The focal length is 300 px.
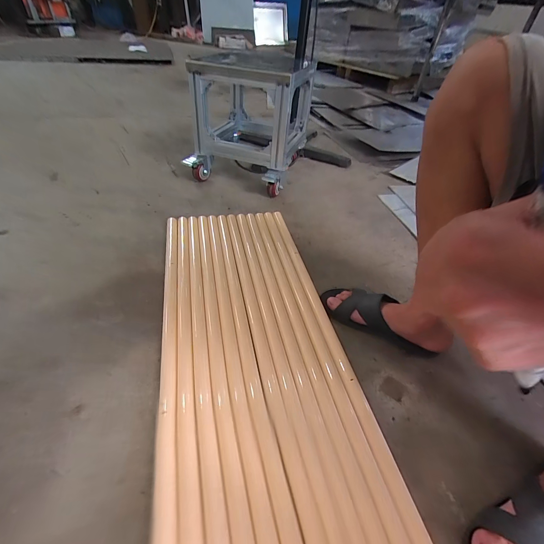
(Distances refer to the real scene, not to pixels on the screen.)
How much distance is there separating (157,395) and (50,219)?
64.2cm

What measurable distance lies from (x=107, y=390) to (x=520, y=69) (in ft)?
2.24

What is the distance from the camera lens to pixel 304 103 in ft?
3.68

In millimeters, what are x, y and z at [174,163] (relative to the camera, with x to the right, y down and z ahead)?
(-369, -413, 1123)

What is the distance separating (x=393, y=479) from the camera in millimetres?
424

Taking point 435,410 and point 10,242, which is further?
point 10,242

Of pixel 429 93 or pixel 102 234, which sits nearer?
pixel 102 234

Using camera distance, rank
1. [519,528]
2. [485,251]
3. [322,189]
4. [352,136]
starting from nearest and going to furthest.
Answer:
[485,251] → [519,528] → [322,189] → [352,136]

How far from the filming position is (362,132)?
1600 millimetres

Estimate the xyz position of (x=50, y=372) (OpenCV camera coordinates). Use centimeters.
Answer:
(-38.0, 17.2, 50.1)

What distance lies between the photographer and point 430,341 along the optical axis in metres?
0.58

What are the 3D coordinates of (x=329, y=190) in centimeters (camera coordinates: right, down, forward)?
(20.8, -29.4, 107.3)

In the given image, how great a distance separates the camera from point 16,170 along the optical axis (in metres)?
1.00

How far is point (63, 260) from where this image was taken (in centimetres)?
70.7

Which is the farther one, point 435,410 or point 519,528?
point 435,410

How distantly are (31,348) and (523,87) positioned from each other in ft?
2.57

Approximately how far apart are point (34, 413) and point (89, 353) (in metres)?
0.11

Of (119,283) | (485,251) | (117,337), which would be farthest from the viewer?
(119,283)

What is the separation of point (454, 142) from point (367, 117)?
1753 mm

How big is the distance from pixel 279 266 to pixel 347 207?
42.0 cm

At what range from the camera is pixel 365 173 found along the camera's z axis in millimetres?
1251

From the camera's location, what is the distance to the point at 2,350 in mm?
518

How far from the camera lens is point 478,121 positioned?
328 mm
